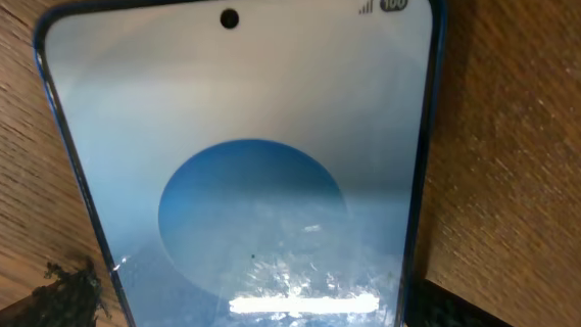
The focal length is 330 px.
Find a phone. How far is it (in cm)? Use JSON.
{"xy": [242, 101], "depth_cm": 7.0}
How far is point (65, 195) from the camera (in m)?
0.088
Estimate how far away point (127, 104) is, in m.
0.071
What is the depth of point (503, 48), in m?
0.072
